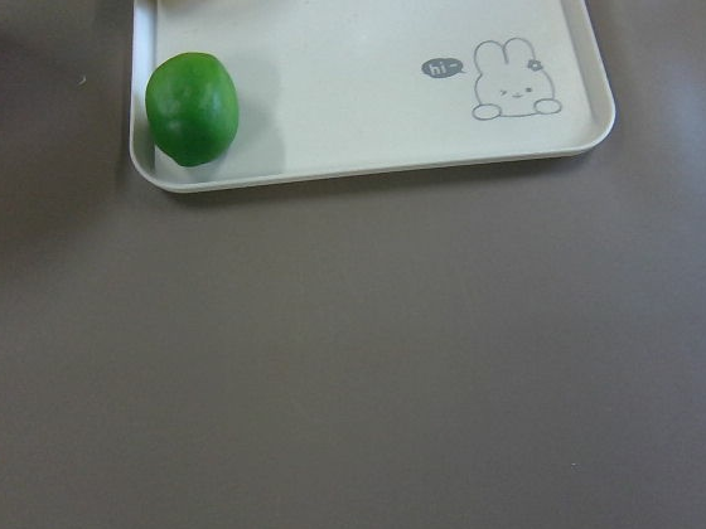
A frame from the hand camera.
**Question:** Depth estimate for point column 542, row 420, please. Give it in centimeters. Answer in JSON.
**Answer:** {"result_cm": 32.1}

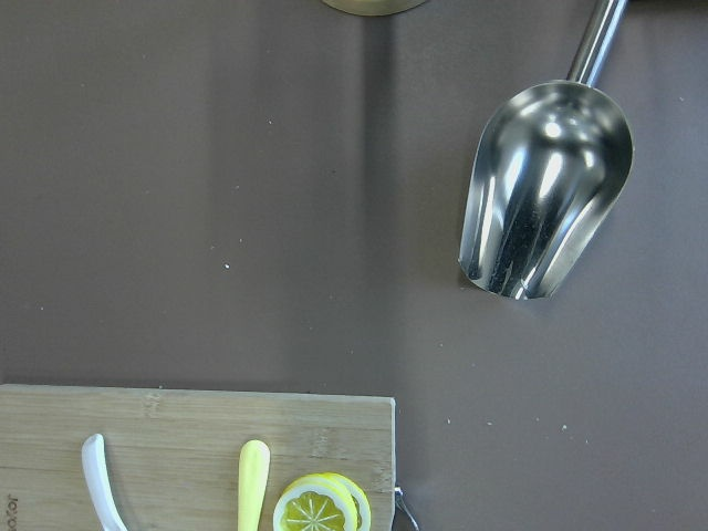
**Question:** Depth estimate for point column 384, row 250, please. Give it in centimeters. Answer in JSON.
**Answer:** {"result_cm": 38.7}

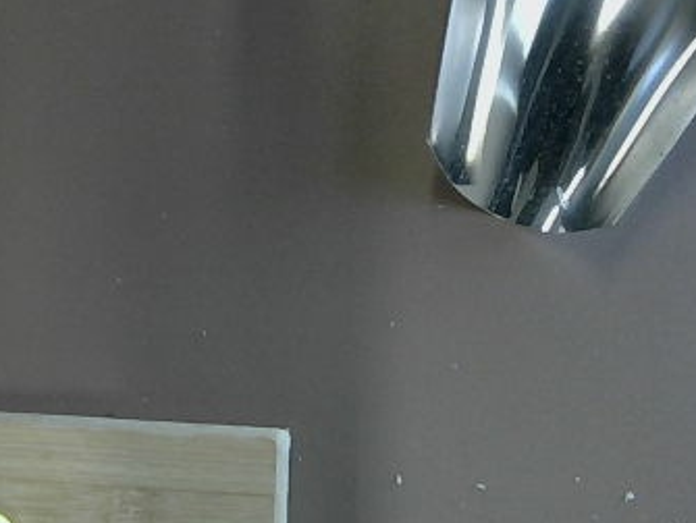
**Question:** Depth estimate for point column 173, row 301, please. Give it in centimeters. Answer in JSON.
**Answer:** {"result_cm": 35.0}

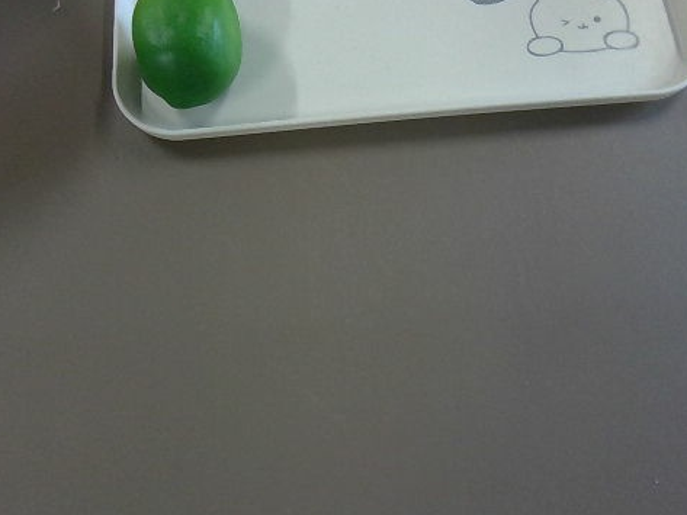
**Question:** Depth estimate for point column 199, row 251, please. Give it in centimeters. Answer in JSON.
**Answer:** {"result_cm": 32.9}

